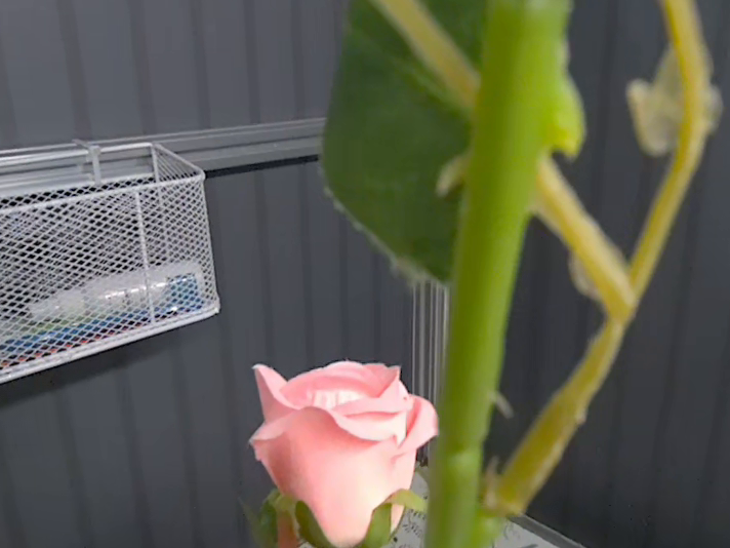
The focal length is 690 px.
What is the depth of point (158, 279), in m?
0.56
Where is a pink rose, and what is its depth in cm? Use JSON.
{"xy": [343, 447], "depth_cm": 20.9}
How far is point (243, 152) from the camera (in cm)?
67.9
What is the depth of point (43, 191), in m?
0.53
